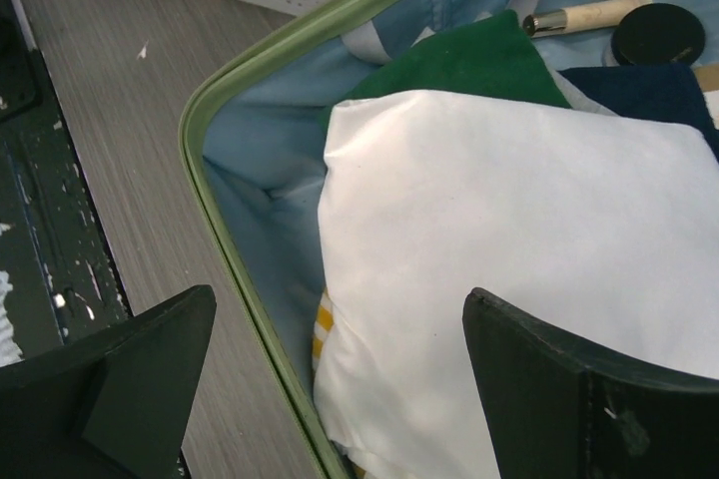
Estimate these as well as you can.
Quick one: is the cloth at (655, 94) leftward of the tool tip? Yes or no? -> no
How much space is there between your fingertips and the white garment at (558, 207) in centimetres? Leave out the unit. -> 13.7
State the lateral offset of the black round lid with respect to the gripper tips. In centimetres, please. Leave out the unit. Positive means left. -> -24.5
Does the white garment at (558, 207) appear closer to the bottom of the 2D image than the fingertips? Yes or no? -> no
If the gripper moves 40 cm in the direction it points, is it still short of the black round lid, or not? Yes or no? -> no
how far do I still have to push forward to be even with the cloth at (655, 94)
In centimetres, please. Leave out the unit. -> 17.9
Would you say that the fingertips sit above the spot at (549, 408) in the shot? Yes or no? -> yes
